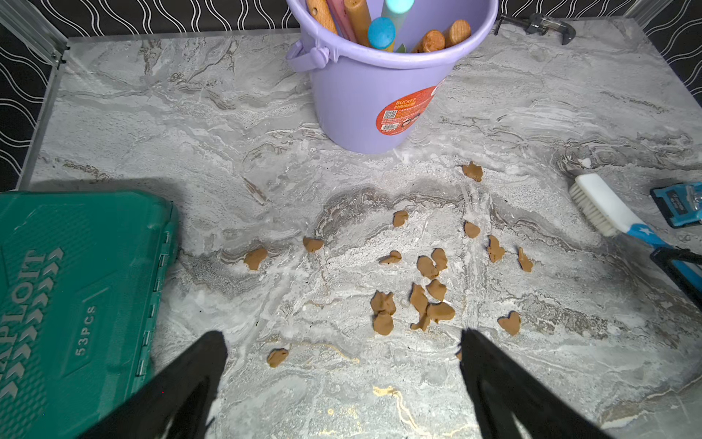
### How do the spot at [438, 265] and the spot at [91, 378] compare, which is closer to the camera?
the spot at [91, 378]

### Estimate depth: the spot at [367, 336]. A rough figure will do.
about 29 cm

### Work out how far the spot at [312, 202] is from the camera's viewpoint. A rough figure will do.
about 34 cm

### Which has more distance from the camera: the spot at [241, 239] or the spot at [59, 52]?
the spot at [59, 52]

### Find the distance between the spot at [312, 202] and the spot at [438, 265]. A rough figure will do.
about 19 cm

